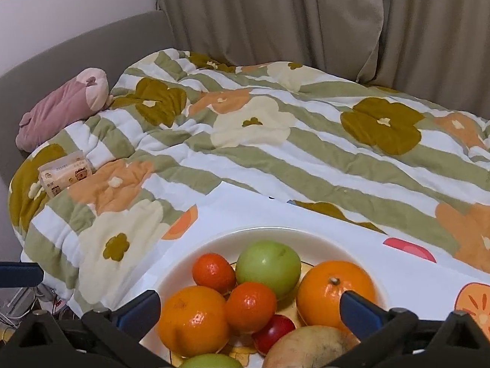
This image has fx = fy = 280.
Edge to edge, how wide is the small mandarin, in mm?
32
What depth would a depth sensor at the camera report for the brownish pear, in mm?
149
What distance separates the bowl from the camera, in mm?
244
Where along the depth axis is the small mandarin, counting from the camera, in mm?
181
